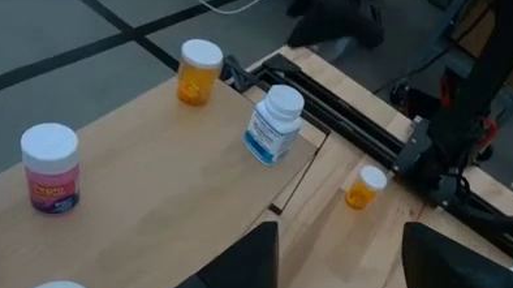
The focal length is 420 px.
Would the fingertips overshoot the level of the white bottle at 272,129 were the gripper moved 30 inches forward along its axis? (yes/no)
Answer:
yes
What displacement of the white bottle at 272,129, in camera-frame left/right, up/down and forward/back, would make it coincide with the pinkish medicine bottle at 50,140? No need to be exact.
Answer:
left: 6 inches, then down: 1 inch, then back: 5 inches
